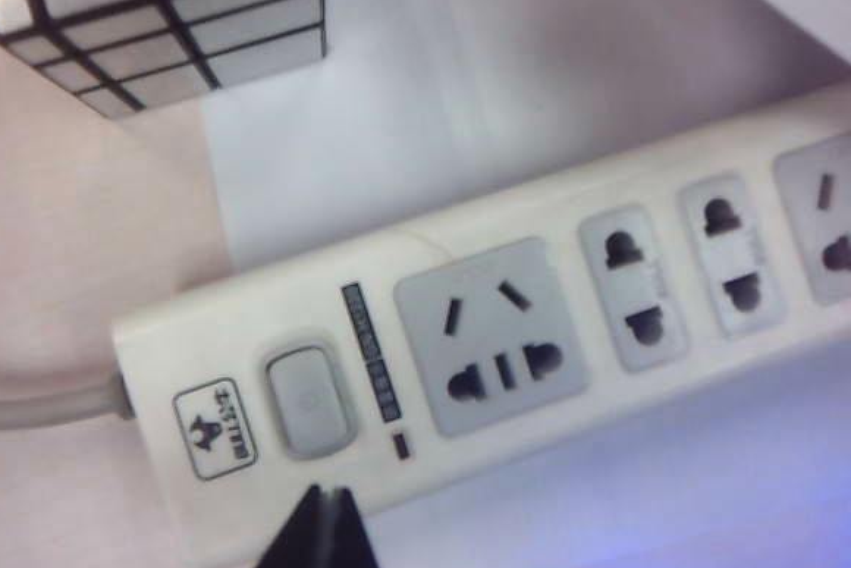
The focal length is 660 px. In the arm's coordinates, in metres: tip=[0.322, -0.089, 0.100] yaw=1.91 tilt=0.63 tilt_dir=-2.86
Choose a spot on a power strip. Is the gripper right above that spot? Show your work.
Power strip: at (386, 363)
Spot straight below the gripper: (337, 442)
Gap right in the picture ≈ 0.009 m
Gap up in the picture ≈ 0.017 m
Picture right, in the arm's axes = (cos(yaw), sin(yaw)) = (cos(1.91), sin(1.91)) = (-0.333, 0.943)
Picture up, in the arm's axes = (-sin(yaw), cos(yaw)) = (-0.943, -0.333)
Move = gap right × picture right + gap up × picture up = 0.009 × (-0.333, 0.943) + 0.017 × (-0.943, -0.333) = (-0.019, 0.003) m
New position = tip + move = (0.322, -0.089) + (-0.019, 0.003) = (0.303, -0.086) m
Length of the move = √((-0.019)² + 0.003²) = 0.019 m
Lined up (within 0.02 m)? 0.019 < 0.02, so yes
